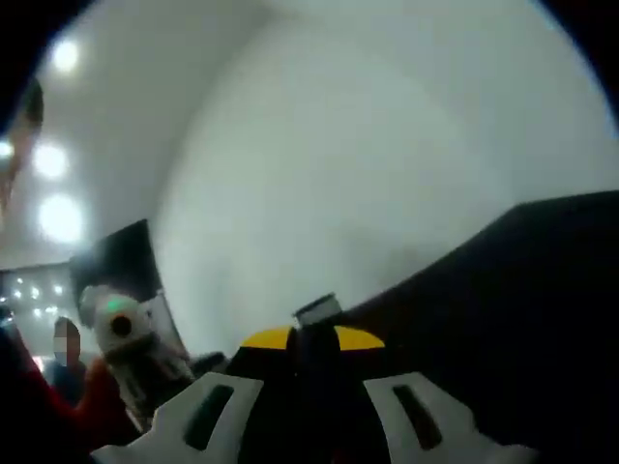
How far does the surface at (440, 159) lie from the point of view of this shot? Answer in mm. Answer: The depth is 468 mm.
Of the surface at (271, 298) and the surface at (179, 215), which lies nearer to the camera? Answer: The surface at (271, 298) is closer to the camera.
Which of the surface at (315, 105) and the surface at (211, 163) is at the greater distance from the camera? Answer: The more distant is the surface at (211, 163).
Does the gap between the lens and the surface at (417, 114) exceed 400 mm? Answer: yep
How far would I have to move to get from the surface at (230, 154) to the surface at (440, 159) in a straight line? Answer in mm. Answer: Around 925 mm.
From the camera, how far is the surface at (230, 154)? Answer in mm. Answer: Roughly 933 mm from the viewpoint.
